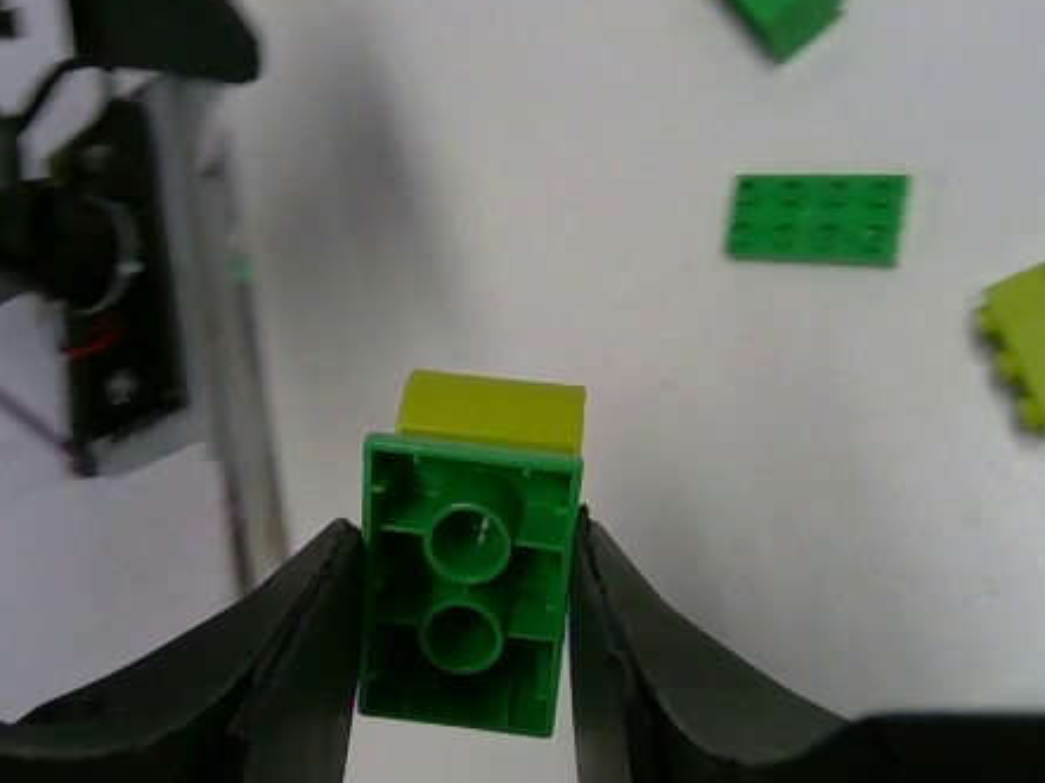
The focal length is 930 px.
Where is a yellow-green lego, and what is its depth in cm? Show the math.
Pixel: (492, 408)
Edge pixels: (403, 400), (582, 421)
Size in the image = √((582 - 403)² + (421 - 400)²) = 180 px
Actual size ≈ 2.8 cm
Distance from the camera = focal length · actual size / size in the image = 930 · 2.8 / 180 = 14.5 cm
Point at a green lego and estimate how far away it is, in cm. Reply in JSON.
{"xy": [471, 592], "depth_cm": 13.6}
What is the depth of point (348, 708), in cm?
12.5
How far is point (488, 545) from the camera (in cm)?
13.7
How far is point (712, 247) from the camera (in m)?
0.37
